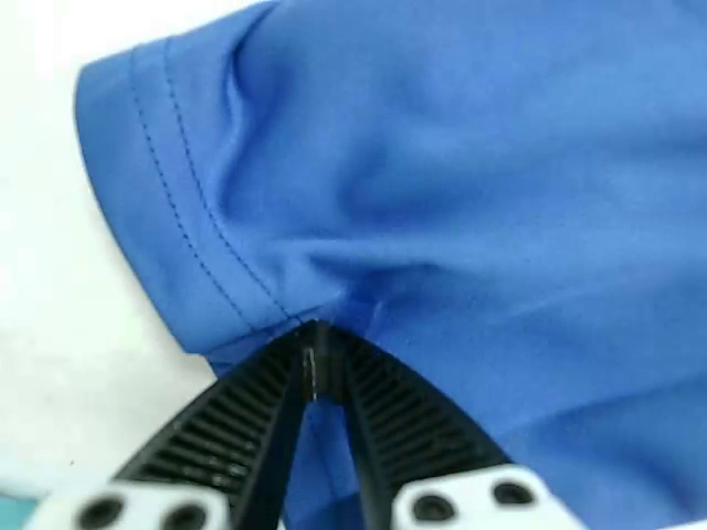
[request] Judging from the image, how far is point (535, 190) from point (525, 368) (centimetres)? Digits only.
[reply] 4.4
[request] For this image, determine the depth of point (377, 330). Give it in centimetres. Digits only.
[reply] 12.7
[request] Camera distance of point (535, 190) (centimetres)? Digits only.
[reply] 11.8
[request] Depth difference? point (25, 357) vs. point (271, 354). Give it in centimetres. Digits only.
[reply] 2.3
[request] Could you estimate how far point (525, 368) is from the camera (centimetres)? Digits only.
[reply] 12.6
